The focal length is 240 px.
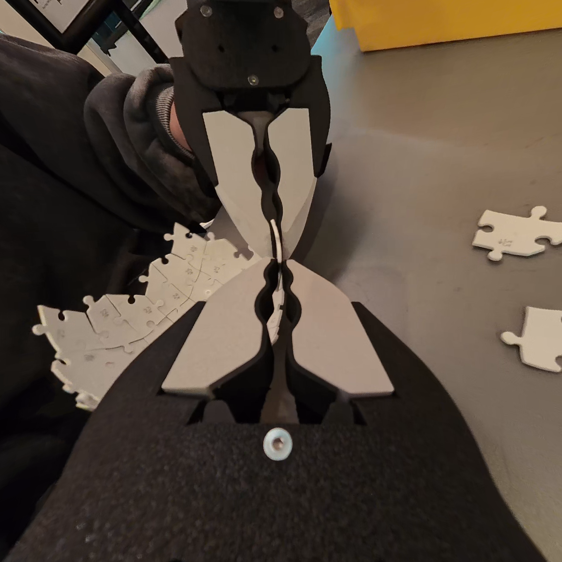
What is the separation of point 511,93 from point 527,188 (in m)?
0.08

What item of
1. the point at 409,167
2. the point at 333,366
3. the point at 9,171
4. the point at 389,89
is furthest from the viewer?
the point at 9,171

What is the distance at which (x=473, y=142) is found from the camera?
0.523 ft

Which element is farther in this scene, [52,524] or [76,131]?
[76,131]

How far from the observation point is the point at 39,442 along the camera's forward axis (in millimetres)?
253

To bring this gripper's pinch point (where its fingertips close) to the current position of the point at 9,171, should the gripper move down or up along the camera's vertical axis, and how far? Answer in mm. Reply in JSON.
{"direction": "up", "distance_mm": 118}

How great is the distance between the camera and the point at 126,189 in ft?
1.05

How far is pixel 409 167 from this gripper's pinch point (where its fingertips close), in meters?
0.13

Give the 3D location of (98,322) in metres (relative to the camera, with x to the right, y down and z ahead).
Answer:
(-0.124, 0.028, 0.160)

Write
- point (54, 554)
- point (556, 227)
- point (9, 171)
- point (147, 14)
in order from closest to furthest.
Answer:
1. point (54, 554)
2. point (556, 227)
3. point (9, 171)
4. point (147, 14)

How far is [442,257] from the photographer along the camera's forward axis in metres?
0.14

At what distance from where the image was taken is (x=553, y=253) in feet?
0.38

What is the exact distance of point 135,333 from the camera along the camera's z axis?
6.82 inches

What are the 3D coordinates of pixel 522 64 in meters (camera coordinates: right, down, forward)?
(0.168, -0.151, 0.164)

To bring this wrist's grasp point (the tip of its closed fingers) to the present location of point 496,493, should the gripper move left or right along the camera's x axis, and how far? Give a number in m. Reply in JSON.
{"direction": "right", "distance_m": 0.043}

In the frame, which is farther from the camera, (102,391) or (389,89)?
(389,89)

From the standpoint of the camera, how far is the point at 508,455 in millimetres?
97

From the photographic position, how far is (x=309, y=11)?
6.966 feet

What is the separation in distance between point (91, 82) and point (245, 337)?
0.41 m

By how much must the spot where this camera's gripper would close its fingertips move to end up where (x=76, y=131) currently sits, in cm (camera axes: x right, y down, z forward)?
(-25.9, -18.0, 15.7)

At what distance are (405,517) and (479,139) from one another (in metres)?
0.21

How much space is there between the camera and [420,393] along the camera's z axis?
63 millimetres

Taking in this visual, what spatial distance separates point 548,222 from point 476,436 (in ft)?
0.37

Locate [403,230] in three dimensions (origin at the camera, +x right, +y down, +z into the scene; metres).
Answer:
(0.082, -0.034, 0.159)

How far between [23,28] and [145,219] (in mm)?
1864

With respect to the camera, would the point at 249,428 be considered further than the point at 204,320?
No

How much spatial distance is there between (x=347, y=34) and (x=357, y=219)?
0.950ft
